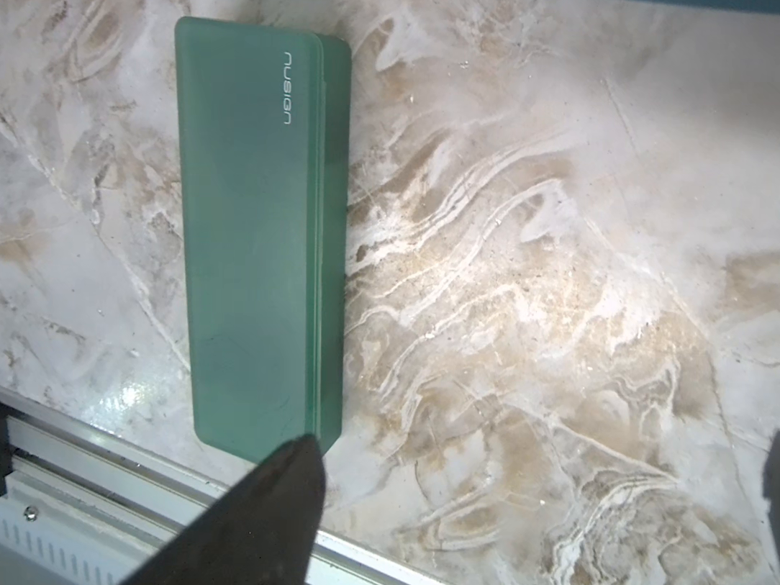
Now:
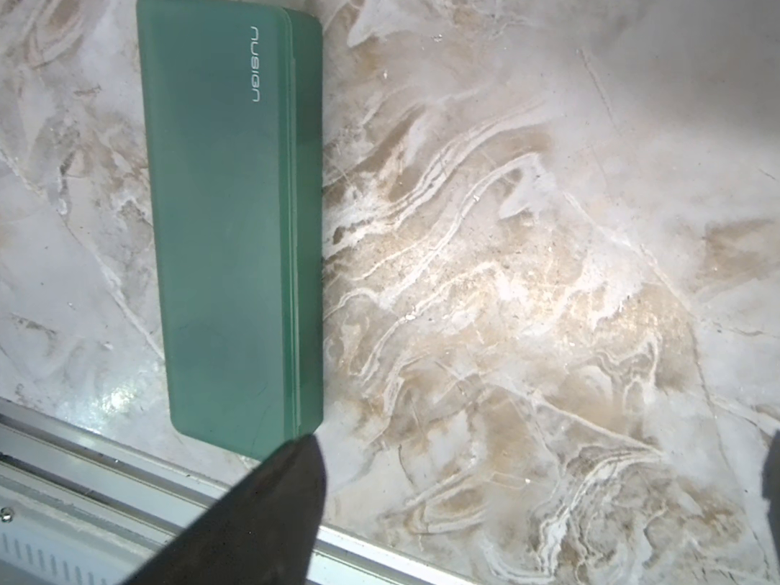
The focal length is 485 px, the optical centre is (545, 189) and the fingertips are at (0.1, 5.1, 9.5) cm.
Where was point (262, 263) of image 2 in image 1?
[288, 279]
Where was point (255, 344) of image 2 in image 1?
[279, 358]
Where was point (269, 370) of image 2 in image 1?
[291, 383]
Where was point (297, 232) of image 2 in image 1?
[323, 249]
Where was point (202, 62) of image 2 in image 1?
[236, 85]
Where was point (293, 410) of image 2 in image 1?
[313, 423]
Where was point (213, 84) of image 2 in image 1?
[247, 106]
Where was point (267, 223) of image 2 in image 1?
[293, 239]
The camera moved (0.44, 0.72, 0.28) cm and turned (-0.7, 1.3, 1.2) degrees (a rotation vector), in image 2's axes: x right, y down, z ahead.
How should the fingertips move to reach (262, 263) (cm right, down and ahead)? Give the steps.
In image 1: (288, 279)
Lens distortion: small
Without the rotation = (288, 279) rotated by (0.7, -1.3, -1.2) degrees = (276, 279)
Parallax in y = 279 - 263 = 16 px
Pixels from centre = 279 - 189 = 90 px
Depth = (focal length * move down - pixels from centre * move ahead) / parallax = (485 * 0.72 - 90 * 0.28) / 16 = (349.2 - 25.2) / 16 = 324 / 16 = 20.2 cm
Right of the camera: about -11.8 cm
Down from the camera: about 2.9 cm
From the fingertips = (right, down, depth) - fingertips = (-11.8, 2.9, 20.2) - (0.1, 5.1, 9.5) = (-11.9, -2.2, 10.7) cm
If I closed now, would that point be between the fingertips? no
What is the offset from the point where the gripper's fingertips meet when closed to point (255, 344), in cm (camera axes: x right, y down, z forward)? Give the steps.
In image 1: (279, 358)
Lens distortion: small, but non-square pixels can throw off triangulation
Depth by eye: about 21.9 cm
Right of the camera: about -13.1 cm
Down from the camera: about 6.5 cm
From the fingertips = (right, down, depth) - fingertips = (-13.1, 6.5, 21.9) - (0.1, 5.1, 9.5) = (-13.2, 1.4, 12.4) cm
If I closed now, would that point be between the fingertips? no
